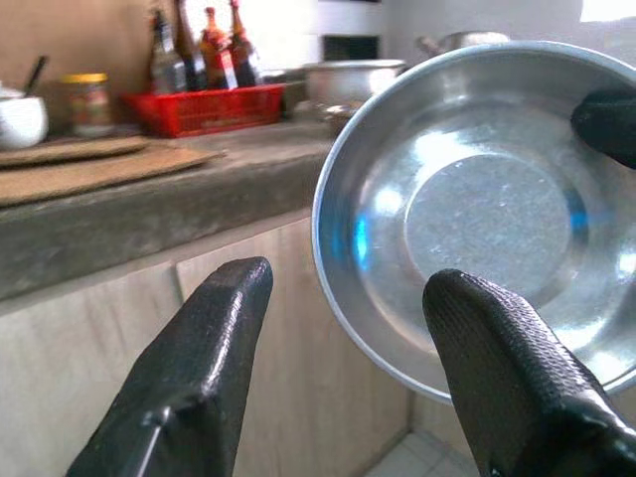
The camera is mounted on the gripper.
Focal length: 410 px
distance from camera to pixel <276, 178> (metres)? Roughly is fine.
0.54m.
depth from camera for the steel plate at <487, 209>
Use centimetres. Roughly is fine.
19cm.
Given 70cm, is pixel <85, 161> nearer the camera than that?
Yes.
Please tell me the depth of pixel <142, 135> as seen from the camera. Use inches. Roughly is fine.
33in.
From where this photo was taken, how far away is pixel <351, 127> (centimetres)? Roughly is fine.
18cm.
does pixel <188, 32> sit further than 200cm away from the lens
No.
